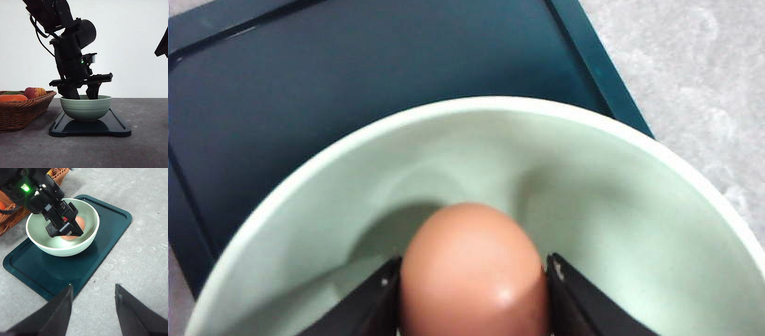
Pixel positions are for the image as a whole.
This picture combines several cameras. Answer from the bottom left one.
How far back from the lens is the tray at [111, 235]?
(A) 618 mm (B) 348 mm
(B) 348 mm

So how far away from us is the green bowl at [52, 241] in this picture?
(A) 218 mm (B) 331 mm
(B) 331 mm

nearer the camera? the surface at [1, 288] or the surface at [140, 234]
(A) the surface at [140, 234] (B) the surface at [1, 288]
(B) the surface at [1, 288]

Determine the additional camera distance of the egg at [80, 221] over the surface at [111, 296].
(A) 29 mm (B) 52 mm
(B) 52 mm

